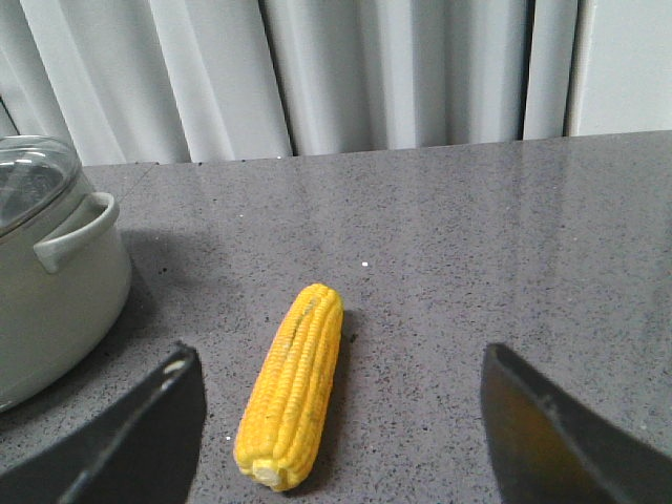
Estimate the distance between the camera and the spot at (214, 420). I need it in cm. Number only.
36.3
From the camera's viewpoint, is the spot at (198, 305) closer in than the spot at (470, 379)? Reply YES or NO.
NO.
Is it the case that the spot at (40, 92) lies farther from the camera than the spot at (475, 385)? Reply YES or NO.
YES.
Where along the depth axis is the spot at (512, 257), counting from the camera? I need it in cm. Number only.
46.5
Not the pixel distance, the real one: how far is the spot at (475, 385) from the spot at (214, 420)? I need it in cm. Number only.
18.3
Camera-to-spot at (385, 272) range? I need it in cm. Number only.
47.3
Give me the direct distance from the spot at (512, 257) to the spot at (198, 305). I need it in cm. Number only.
28.9
